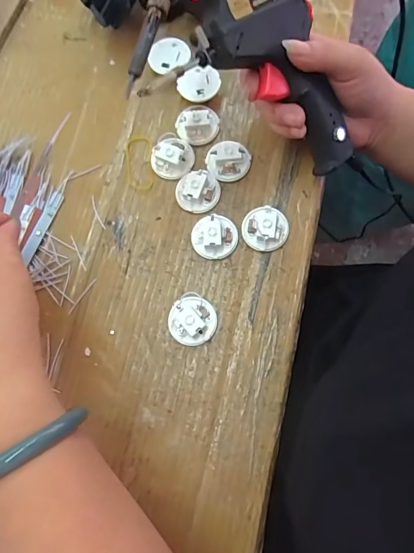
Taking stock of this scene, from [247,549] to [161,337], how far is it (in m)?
0.17

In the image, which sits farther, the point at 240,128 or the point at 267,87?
the point at 240,128

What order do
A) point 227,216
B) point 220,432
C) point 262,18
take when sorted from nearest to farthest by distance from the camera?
point 262,18 < point 220,432 < point 227,216

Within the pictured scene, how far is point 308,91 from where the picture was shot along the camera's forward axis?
291 mm

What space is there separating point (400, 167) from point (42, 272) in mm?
326

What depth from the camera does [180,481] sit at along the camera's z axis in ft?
0.97

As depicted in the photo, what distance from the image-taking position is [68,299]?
337mm

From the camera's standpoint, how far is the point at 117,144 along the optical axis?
368mm

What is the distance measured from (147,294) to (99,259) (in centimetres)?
5.3

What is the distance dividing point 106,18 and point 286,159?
198 millimetres

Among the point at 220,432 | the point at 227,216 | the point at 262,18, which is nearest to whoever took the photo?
the point at 262,18

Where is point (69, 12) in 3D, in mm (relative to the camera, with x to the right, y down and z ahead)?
(-141, -270, 408)

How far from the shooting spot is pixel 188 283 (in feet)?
1.09

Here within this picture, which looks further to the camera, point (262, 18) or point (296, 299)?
point (296, 299)

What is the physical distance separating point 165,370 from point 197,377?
0.03 meters

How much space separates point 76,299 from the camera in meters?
0.34

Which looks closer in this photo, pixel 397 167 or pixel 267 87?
pixel 267 87

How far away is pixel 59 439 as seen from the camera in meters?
0.21

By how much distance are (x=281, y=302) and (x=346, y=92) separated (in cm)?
16.8

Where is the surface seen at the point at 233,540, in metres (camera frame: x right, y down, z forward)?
(0.019, 0.191, 0.285)

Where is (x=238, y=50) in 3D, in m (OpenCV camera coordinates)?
(0.021, -0.148, 0.258)

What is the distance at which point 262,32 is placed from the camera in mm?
264

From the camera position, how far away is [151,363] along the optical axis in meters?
0.32
